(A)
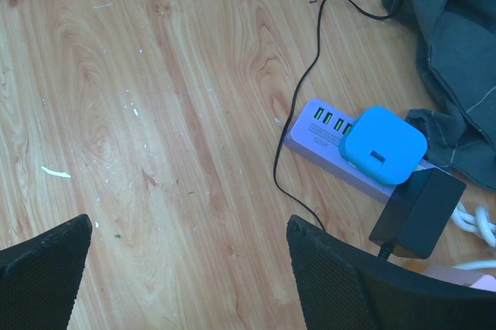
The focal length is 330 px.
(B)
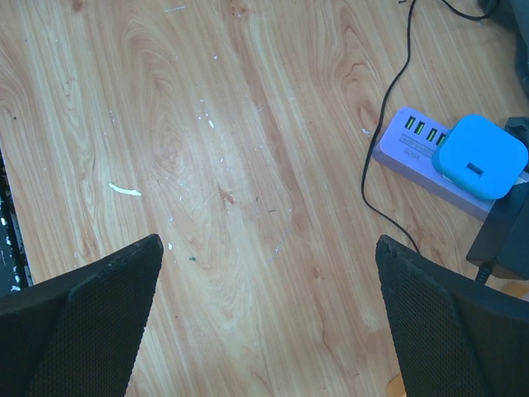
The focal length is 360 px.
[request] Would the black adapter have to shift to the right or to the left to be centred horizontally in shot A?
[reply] left
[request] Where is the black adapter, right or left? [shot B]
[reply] right
